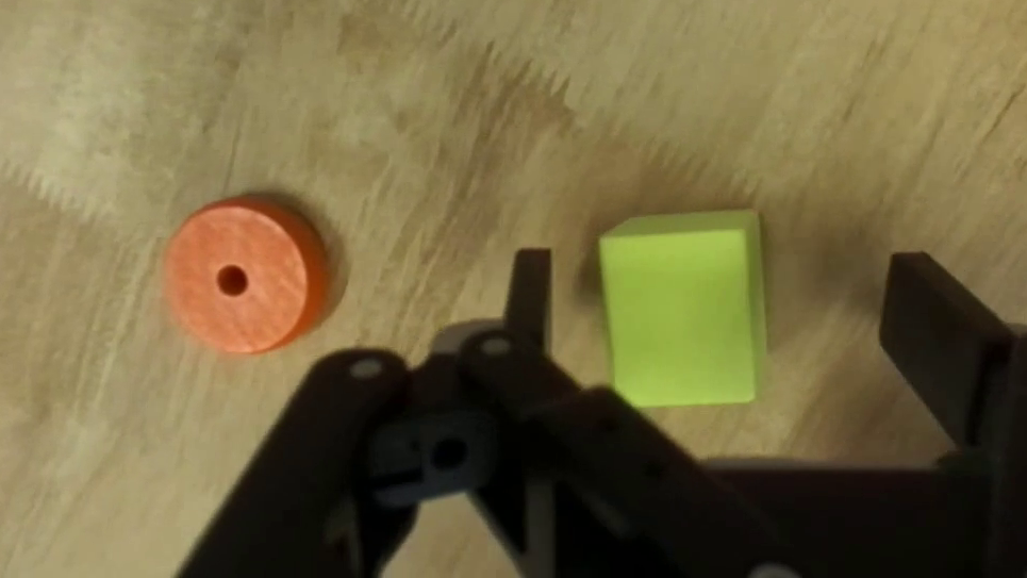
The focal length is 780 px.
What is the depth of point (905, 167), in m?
0.17
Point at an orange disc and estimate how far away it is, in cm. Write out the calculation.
Position in the image: (244, 254)
Endpoints: (165, 275), (326, 275)
Size in pixels = 326 - 165 = 161 px
Real size ≈ 3.8 cm
Distance from the camera = focal length × real size / size in pixels = 780 × 3.8 / 161 = 18.4 cm
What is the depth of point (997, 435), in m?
0.09
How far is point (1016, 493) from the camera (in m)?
0.08
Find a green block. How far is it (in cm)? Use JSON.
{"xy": [679, 260], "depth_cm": 14.3}
